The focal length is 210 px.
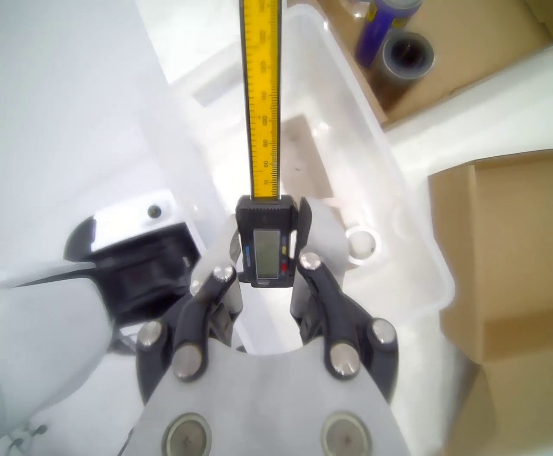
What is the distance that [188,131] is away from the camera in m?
0.30

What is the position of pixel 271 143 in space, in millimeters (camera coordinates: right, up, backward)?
(0, 36, -97)

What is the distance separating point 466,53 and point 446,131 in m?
0.10

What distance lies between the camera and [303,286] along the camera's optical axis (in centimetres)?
8.7

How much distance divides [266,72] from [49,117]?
71.29 inches

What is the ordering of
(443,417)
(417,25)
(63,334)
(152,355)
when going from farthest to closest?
(63,334), (443,417), (417,25), (152,355)

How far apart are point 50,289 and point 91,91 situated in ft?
4.41

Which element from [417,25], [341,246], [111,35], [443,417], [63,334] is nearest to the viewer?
[341,246]

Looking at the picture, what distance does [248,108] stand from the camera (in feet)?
0.29

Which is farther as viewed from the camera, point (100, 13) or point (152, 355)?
point (100, 13)

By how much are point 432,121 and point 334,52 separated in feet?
0.54

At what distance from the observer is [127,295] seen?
2.348 feet

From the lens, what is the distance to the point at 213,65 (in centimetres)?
20.4

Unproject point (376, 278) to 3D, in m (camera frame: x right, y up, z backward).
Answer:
(0.140, -0.077, -0.271)

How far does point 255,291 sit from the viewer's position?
289 mm

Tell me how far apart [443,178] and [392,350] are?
9.40 inches

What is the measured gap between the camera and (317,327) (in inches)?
2.88

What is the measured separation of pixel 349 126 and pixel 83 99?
5.165 ft

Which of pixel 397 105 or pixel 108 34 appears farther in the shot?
pixel 108 34

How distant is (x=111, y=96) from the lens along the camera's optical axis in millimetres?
1098

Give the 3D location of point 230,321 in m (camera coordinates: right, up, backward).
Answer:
(-0.017, -0.044, -0.089)

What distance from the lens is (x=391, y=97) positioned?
223 millimetres

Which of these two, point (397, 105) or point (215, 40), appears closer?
point (397, 105)
